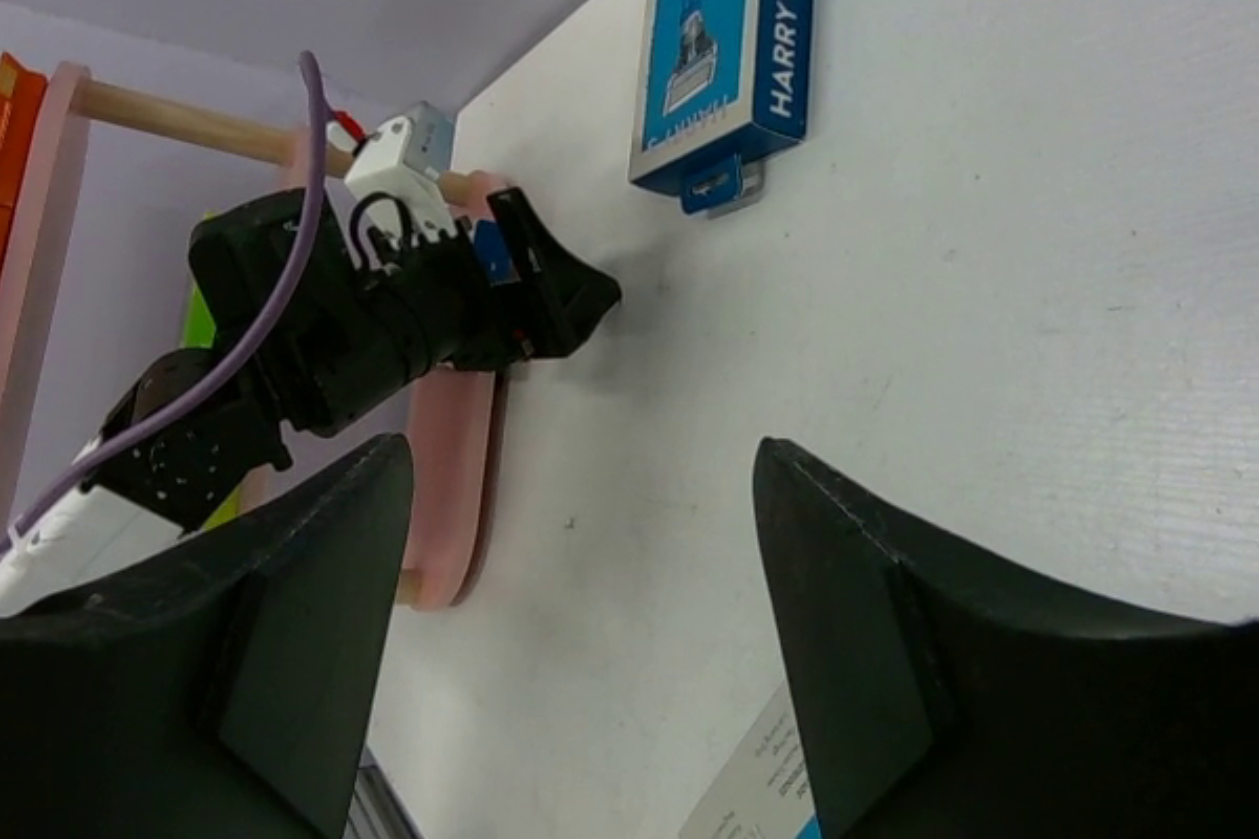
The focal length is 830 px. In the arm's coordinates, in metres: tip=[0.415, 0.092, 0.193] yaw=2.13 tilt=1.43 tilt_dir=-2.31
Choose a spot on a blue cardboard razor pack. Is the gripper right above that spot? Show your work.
Blue cardboard razor pack: pixel (724, 70)
Spot straight below the gripper: (1165, 524)
Gap right in the picture ≈ -0.130 m
Gap up in the picture ≈ 0.242 m
Picture right, in the arm's axes = (cos(yaw), sin(yaw)) = (cos(2.13), sin(2.13)) = (-0.531, 0.848)
Picture up, in the arm's axes = (-sin(yaw), cos(yaw)) = (-0.848, -0.531)
Move = gap right × picture right + gap up × picture up = -0.130 × (-0.531, 0.848) + 0.242 × (-0.848, -0.531) = (-0.136, -0.239) m
Goal = tip + move = (0.415, 0.092) + (-0.136, -0.239) = (0.279, -0.147) m
Distance to move = √((-0.136)² + (-0.239)²) = 0.275 m
Lined up (within 0.02 m)? 0.275 ≥ 0.02, so no
